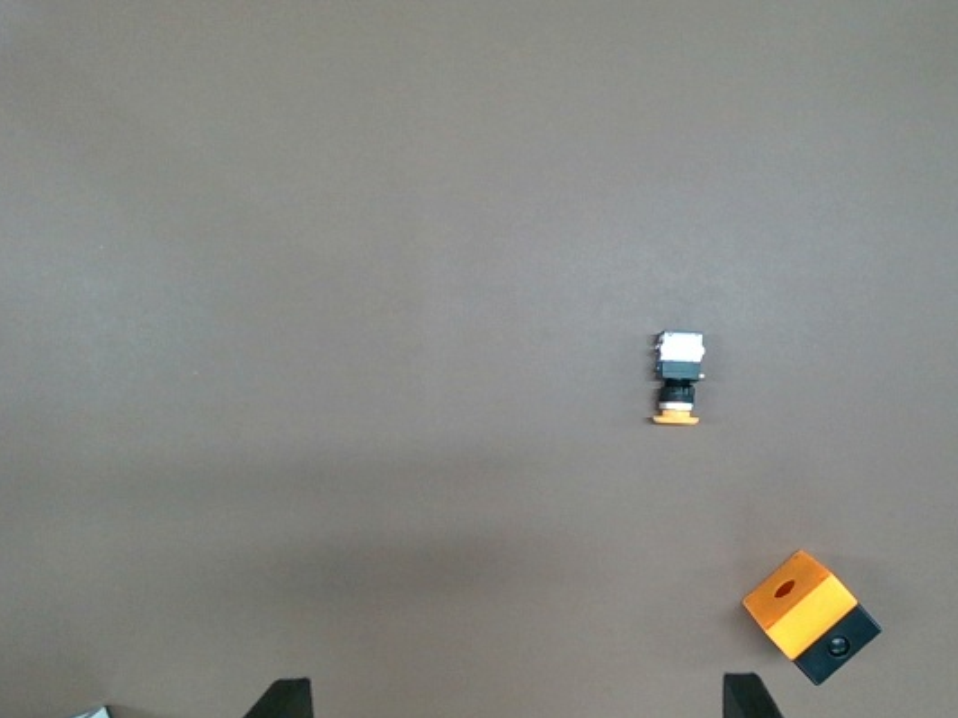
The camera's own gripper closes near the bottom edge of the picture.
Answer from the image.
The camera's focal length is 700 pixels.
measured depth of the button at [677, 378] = 58.0 centimetres
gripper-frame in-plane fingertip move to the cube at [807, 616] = 20.9 centimetres to the right and 13.0 centimetres down
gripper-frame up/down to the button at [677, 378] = 5.7 centimetres up
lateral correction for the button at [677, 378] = 10.9 centimetres to the right
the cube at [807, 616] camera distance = 55.5 centimetres
